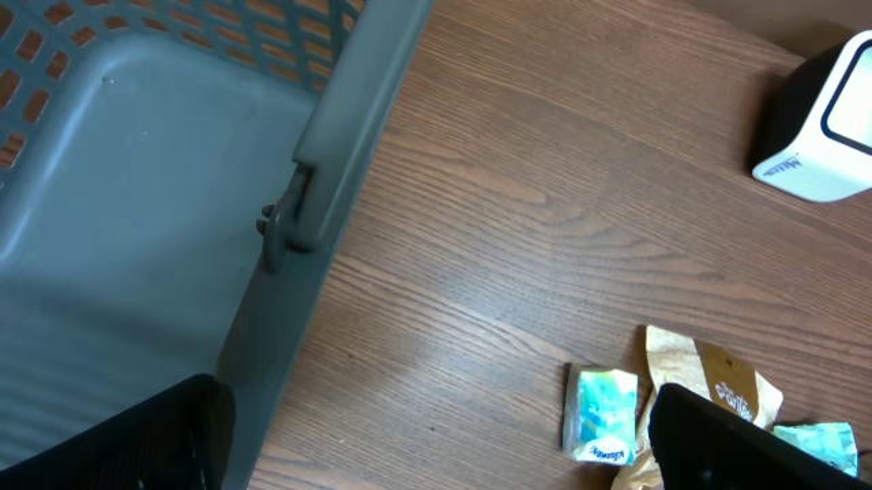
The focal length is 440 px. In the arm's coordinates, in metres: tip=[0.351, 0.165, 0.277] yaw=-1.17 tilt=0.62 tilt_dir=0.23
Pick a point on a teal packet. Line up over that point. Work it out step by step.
Teal packet: at (601, 389)
Where the gripper would land: (394, 338)
Gap right in the image: about 0.165 m
Gap up in the image: about -0.038 m
Image right, in the arm's axes = (cos(yaw), sin(yaw)) = (cos(-1.17), sin(-1.17)) = (0.390, -0.921)
Image up, in the arm's axes = (-sin(yaw), cos(yaw)) = (0.921, 0.390)
Move = gap right * image right + gap up * image up = 0.165 * (0.390, -0.921) + (-0.038) * (0.921, 0.390) = (0.029, -0.167) m
New position = tip + move = (0.351, 0.165) + (0.029, -0.167) = (0.380, -0.002) m
Distance to move = sqrt(0.029^2 + (-0.167)^2) = 0.169 m
Already lined up (within 0.02 m)? 0.169 >= 0.02, so no
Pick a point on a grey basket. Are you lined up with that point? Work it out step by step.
Grey basket: at (192, 113)
Where the gripper would land: (394, 338)
Gap right in the image: about -0.166 m
Gap up in the image: about 0.176 m
Image right, in the arm's axes = (cos(yaw), sin(yaw)) = (cos(-1.17), sin(-1.17)) = (0.390, -0.921)
Image up, in the arm's axes = (-sin(yaw), cos(yaw)) = (0.921, 0.390)
Move = gap right * image right + gap up * image up = -0.166 * (0.390, -0.921) + 0.176 * (0.921, 0.390) = (0.097, 0.222) m
New position = tip + move = (0.351, 0.165) + (0.097, 0.222) = (0.448, 0.387) m
Distance to move = sqrt(0.097^2 + 0.222^2) = 0.242 m
Lined up (within 0.02 m)? 0.242 >= 0.02, so no
